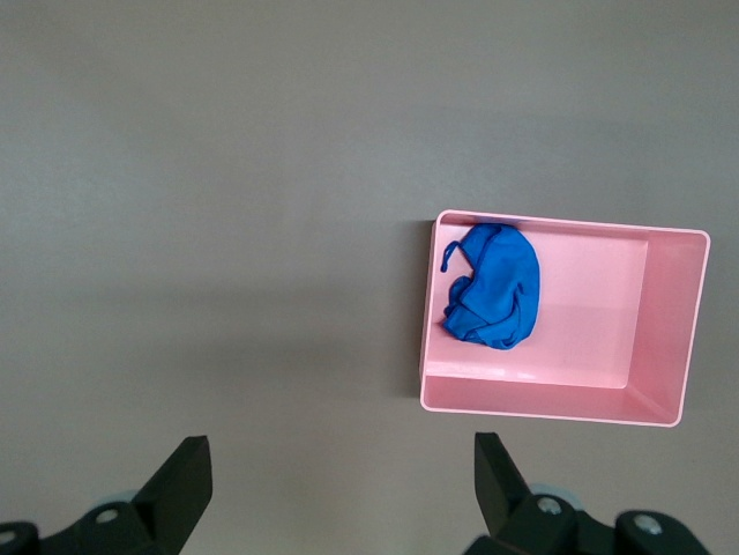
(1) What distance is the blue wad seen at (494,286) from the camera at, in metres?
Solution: I'd estimate 0.593 metres.
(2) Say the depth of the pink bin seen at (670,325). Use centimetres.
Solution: Maybe 56.9 centimetres.
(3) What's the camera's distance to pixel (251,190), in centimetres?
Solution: Estimated at 61.3 centimetres.
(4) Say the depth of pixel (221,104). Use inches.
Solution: Its depth is about 23.6 inches.
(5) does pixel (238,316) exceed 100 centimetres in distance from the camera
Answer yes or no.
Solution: no
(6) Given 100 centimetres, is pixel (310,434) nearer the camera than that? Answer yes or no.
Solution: yes
